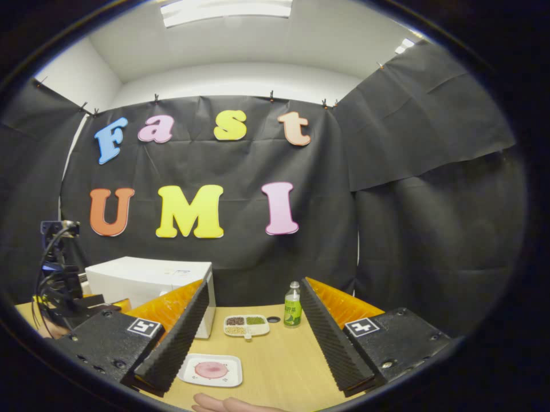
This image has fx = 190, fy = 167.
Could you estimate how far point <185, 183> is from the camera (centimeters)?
87.0
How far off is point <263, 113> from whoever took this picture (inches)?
41.1
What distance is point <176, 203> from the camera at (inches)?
33.1
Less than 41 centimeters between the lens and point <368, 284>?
No
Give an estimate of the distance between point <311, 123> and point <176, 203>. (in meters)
0.992
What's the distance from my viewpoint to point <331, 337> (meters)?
0.070
